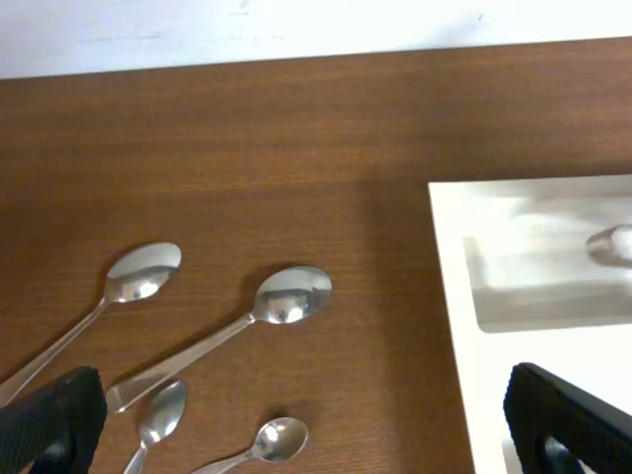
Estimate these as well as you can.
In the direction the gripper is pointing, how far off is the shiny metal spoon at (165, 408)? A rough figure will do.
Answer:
15 centimeters
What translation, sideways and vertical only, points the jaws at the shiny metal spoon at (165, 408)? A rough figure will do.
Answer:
Left 10 centimeters, down 17 centimeters
